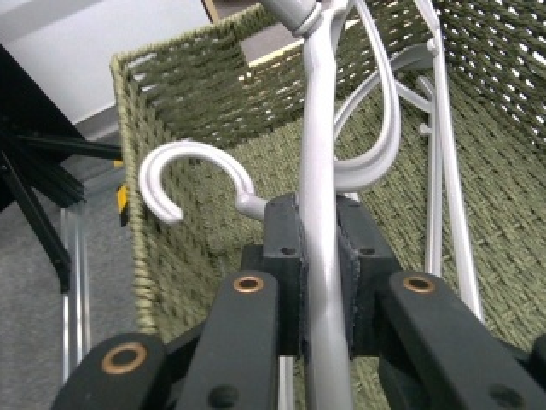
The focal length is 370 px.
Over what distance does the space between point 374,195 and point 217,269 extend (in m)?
0.13

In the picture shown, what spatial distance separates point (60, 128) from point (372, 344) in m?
1.29

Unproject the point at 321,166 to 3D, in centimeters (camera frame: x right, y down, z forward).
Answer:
(1.4, -1.1, 10.8)

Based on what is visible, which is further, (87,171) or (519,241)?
(87,171)

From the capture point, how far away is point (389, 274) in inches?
3.12

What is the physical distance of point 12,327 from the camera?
41.25 inches

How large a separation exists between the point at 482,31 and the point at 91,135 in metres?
1.43

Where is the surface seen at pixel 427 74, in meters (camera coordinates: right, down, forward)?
(0.136, -0.115, 0.323)

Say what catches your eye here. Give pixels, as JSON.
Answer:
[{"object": "grey hanger", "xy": [323, 154]}]

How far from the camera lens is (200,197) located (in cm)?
32.2

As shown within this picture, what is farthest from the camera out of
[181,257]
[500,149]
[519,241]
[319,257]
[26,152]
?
[26,152]

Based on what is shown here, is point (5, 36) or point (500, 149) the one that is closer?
point (500, 149)

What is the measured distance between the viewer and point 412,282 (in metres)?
0.07

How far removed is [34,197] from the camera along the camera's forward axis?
1.08 meters

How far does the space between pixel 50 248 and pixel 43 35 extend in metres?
0.65

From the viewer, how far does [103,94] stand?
52.27 inches

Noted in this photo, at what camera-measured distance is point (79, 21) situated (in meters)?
1.14

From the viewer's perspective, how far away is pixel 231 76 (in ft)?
0.98
